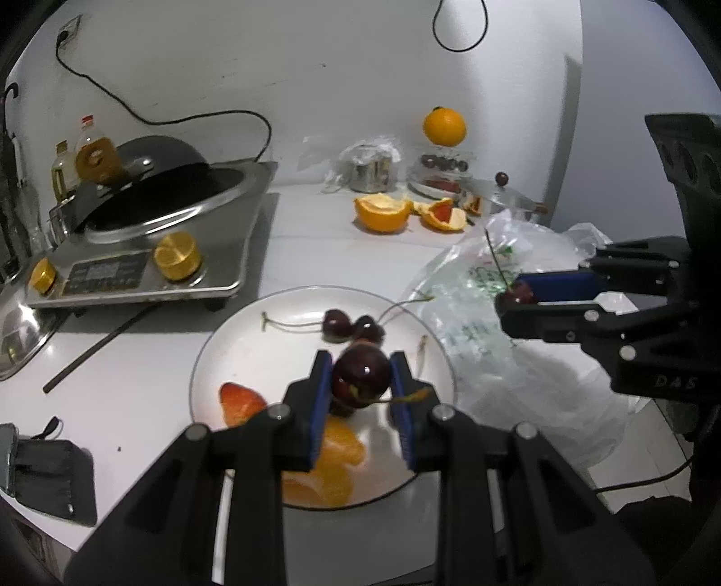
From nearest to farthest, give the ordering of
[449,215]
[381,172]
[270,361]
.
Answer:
[270,361], [449,215], [381,172]

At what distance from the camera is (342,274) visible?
0.33 metres

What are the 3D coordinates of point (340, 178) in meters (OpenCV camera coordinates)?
(-0.040, -0.246, 0.571)

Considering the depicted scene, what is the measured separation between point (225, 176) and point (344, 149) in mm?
341

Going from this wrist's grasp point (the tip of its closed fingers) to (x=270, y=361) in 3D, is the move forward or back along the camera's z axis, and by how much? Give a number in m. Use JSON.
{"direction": "forward", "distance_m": 0.078}

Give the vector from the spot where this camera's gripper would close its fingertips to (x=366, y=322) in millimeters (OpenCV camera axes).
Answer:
(6, -9, 87)

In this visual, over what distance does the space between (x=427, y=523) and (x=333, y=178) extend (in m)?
0.60

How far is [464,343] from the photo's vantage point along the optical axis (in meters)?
0.24

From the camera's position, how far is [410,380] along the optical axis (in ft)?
0.32

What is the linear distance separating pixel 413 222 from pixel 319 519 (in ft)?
1.46

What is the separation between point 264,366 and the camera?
0.670 feet

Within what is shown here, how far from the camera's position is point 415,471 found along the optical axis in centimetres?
6.6

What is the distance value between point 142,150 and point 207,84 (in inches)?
10.97

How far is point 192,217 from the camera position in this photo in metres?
0.26

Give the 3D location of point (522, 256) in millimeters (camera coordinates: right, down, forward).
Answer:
(212, -44, 310)

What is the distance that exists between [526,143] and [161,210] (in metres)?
0.98

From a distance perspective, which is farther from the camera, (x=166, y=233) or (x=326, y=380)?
(x=166, y=233)

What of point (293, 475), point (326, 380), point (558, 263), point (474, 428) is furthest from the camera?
point (558, 263)

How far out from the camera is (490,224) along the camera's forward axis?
266 millimetres

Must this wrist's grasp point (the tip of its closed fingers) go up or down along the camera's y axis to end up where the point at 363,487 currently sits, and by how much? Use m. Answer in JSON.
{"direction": "down", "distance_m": 0.076}

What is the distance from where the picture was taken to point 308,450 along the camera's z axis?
6.6 centimetres

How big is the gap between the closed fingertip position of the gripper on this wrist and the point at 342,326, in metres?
0.09

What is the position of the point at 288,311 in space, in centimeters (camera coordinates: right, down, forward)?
(-6.2, 1.8, 23.9)

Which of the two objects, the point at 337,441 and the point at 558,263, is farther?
the point at 558,263

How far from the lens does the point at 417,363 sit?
204 millimetres

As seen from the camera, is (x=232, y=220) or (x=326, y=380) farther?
(x=232, y=220)

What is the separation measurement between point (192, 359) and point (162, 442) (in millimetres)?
84
